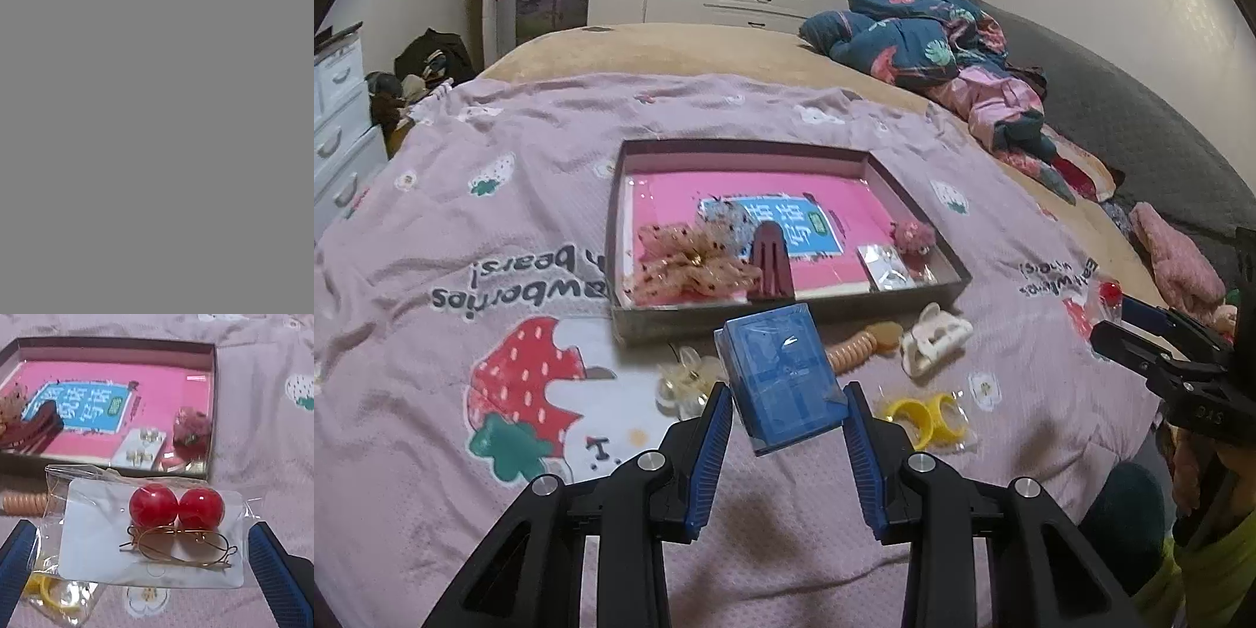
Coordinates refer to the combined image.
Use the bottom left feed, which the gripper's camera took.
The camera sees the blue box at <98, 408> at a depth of 36.7 centimetres.
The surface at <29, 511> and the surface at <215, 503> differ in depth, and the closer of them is the surface at <215, 503>.
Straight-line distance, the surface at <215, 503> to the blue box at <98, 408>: 28.4 centimetres.
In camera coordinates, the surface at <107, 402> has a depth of 37.2 centimetres.
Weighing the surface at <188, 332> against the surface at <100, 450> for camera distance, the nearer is the surface at <100, 450>.
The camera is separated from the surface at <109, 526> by 11.4 centimetres.
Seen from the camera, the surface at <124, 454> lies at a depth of 31.0 centimetres.
